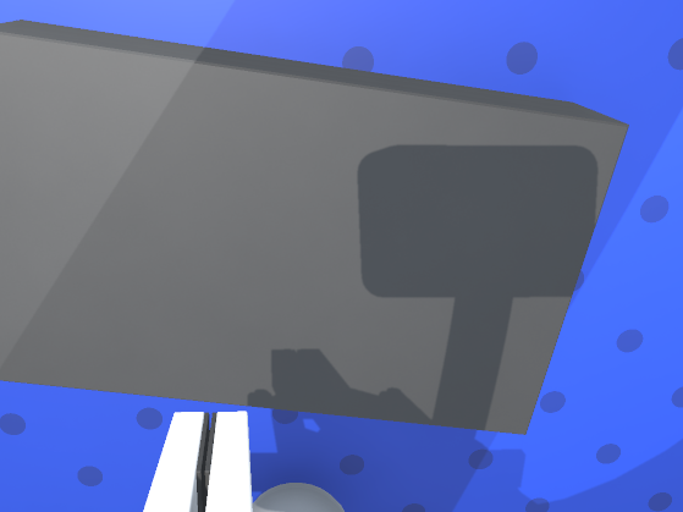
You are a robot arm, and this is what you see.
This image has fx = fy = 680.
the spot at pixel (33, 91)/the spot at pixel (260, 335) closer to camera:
The spot at pixel (33, 91).
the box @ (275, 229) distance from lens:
24.8cm.
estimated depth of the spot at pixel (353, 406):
28.1cm.
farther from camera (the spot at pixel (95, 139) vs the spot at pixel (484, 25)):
The spot at pixel (484, 25).
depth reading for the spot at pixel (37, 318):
25.1cm.
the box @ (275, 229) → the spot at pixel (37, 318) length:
9.7cm.
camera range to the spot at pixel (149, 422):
33.0cm.
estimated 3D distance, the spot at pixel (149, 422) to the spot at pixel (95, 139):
15.9cm.
